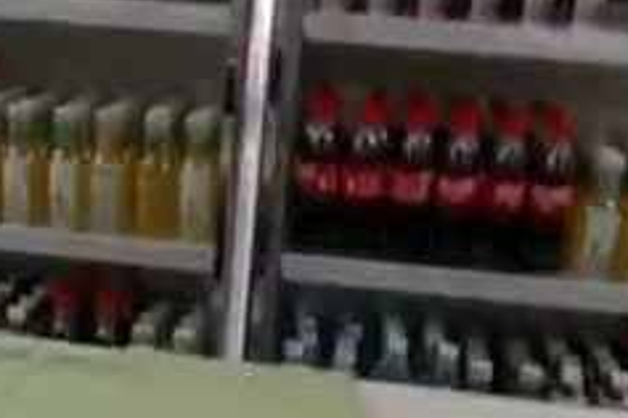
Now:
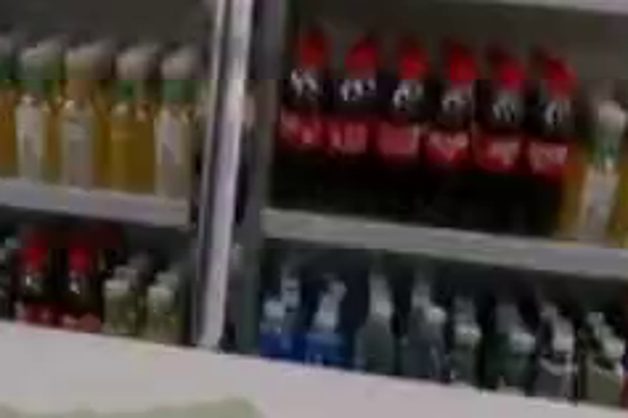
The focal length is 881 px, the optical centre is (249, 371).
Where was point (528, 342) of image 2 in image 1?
[538, 375]
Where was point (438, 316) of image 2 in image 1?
[451, 351]
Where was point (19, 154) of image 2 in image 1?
[51, 205]
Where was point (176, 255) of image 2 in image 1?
[198, 301]
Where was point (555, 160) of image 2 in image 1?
[558, 201]
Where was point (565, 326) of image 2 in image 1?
[573, 359]
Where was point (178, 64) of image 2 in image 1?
[201, 119]
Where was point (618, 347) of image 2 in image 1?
[626, 379]
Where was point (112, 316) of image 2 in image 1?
hidden
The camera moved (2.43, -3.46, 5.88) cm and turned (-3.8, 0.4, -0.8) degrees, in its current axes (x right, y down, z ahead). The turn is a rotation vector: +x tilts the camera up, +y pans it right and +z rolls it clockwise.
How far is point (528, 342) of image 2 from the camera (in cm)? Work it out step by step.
Match in image 1: (538, 375)
Lens distortion: small
Without the rotation = (538, 375) rotated by (3.8, -0.4, 0.8) degrees = (532, 321)
Parallax in y = 321 - 342 = -21 px
Pixels from centre = 321 - 371 = -50 px
Depth = (focal length · move down - pixels from centre · move ahead) / parallax = (881 · (-3.46) - (-50) · 5.88) / (-21) = (-3048.26 - (-294)) / (-21) = -2754.26 / (-21) = 131.2 cm
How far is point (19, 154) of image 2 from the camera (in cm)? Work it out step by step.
Match in image 1: (51, 205)
Lens distortion: small
Without the rotation = (51, 205) rotated by (3.8, -0.4, 0.8) degrees = (44, 140)
Parallax in x = 44 - 19 = 25 px
Pixels from centre = 44 - 249 = -205 px
Depth = (focal length · move right - pixels from centre · move ahead) / parallax = (881 · 2.43 - (-205) · 5.88) / 25 = (2140.83 - (-1205.4)) / 25 = 3346.23 / 25 = 133.8 cm
